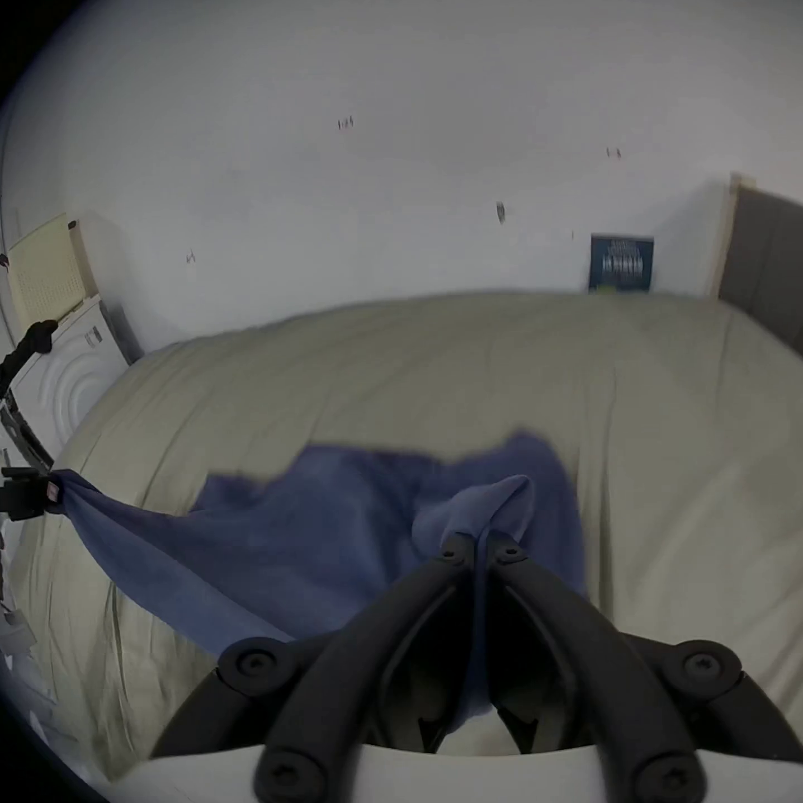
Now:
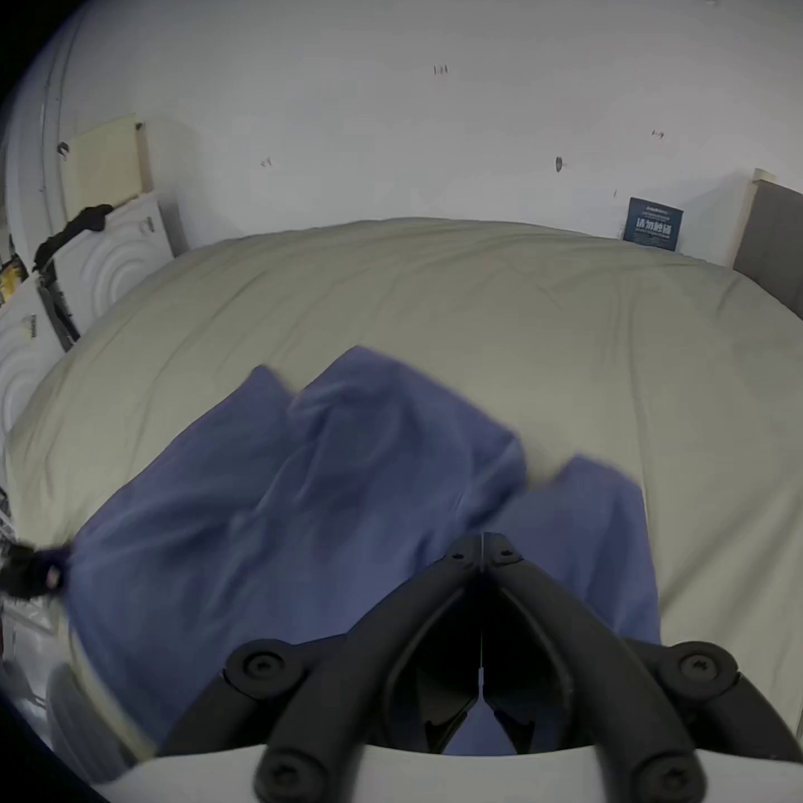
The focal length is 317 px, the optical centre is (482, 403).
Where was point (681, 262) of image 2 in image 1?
[661, 313]
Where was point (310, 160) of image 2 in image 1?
[233, 251]
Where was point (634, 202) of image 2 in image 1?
[596, 240]
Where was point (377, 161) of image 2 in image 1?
[300, 244]
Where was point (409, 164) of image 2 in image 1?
[334, 242]
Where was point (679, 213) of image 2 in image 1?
[650, 244]
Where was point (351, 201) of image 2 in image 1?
[283, 292]
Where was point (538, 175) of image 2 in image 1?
[479, 228]
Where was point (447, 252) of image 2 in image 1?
[372, 372]
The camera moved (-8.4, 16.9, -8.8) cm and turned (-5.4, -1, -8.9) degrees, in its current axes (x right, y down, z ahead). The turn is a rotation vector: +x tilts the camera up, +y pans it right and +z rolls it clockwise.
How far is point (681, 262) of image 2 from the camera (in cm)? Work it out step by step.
Match in image 1: (661, 313)
Lens distortion: too large to triangulate
Depth by eye ≈ 63.8 cm
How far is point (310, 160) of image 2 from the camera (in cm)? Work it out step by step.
Match in image 1: (233, 251)
Lens distortion: too large to triangulate
Depth by eye ≈ 73.5 cm
